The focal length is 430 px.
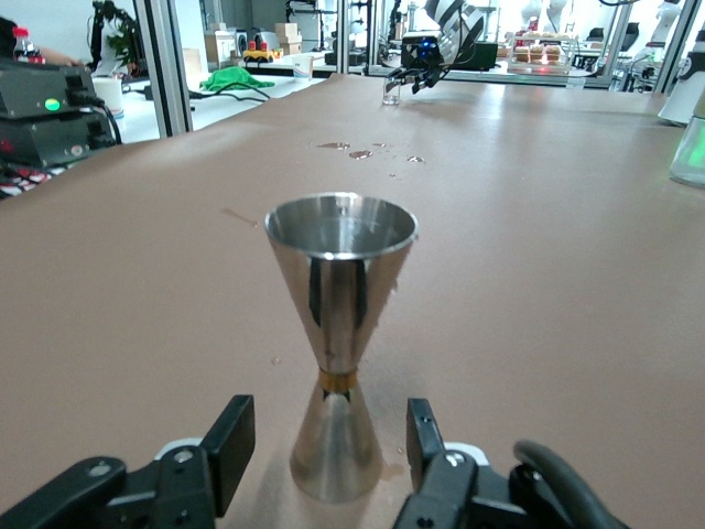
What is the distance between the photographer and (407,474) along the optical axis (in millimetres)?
187

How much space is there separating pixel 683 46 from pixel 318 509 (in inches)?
74.17

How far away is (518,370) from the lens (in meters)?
0.248

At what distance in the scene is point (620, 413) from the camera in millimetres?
222

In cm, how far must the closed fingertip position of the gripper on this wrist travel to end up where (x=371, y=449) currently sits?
2.9

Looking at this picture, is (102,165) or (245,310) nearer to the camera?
(245,310)

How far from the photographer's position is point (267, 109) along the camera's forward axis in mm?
971

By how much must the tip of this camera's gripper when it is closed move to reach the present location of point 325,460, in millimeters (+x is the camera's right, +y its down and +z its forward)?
(-2, 16, 10)

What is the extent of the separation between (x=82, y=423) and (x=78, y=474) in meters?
0.118

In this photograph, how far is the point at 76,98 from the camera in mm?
597

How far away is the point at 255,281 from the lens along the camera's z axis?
0.325 metres

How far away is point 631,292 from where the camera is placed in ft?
1.080

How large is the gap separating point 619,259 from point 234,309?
0.332 m

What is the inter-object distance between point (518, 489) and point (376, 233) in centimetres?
8.2

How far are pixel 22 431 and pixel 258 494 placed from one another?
0.121 metres

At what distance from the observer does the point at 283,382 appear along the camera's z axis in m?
0.234

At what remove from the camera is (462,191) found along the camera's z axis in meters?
0.523

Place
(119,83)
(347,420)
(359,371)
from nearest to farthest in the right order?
(347,420) < (359,371) < (119,83)

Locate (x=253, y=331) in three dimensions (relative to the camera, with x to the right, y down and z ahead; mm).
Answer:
(-65, 39, 272)

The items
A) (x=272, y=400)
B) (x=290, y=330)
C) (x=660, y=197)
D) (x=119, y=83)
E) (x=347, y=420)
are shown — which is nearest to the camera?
(x=347, y=420)

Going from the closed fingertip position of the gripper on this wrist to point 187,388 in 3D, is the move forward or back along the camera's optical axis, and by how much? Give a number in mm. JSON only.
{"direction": "forward", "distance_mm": 63}

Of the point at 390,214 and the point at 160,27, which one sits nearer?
the point at 390,214

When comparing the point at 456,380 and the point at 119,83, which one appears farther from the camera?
the point at 119,83

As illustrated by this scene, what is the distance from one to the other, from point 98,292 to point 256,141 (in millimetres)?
462

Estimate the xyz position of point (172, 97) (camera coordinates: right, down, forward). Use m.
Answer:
(-0.271, -0.254, 0.627)

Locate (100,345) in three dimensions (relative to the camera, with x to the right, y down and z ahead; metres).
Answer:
(-0.154, 0.046, 0.255)

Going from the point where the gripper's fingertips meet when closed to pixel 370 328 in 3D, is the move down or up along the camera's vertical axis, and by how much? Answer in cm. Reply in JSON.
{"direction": "up", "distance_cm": 4.3}
